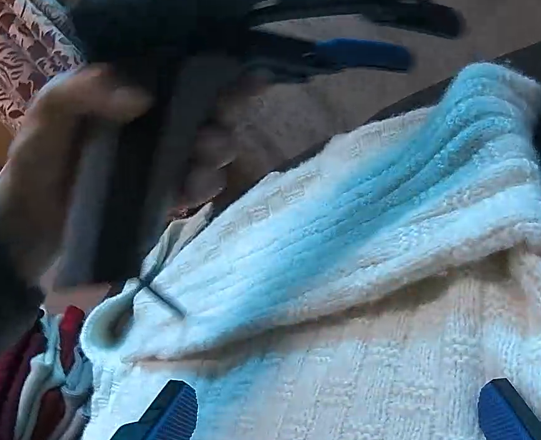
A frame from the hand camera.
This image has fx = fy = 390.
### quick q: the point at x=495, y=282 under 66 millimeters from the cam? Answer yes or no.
No

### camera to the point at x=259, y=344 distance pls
189 millimeters

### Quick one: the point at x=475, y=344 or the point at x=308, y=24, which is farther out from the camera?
The point at x=308, y=24

